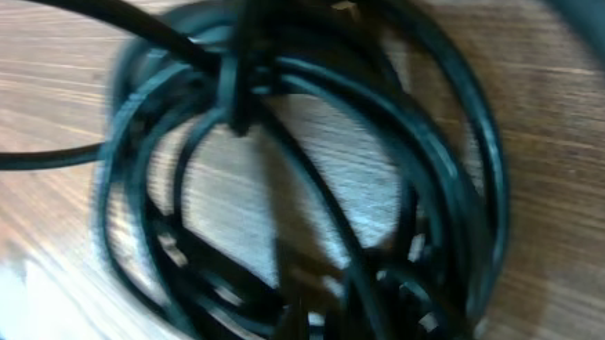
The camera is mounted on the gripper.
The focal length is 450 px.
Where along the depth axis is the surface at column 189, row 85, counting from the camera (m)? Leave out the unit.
0.121
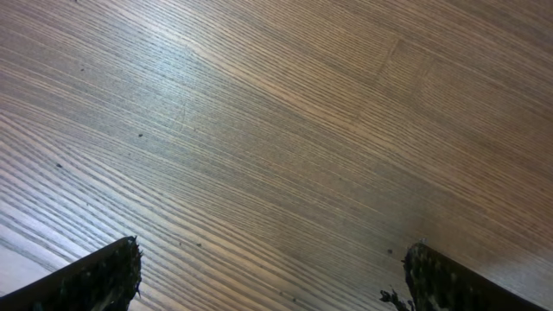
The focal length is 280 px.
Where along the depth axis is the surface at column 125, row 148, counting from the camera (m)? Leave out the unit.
0.251
